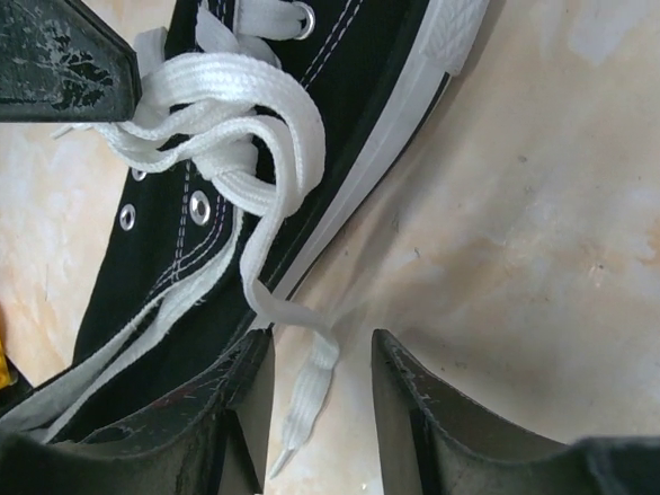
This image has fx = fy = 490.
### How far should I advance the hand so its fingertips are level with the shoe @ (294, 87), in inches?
0.6 in

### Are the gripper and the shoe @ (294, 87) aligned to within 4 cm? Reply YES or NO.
NO

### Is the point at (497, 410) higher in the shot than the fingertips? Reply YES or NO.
NO

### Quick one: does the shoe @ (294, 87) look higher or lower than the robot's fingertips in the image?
higher

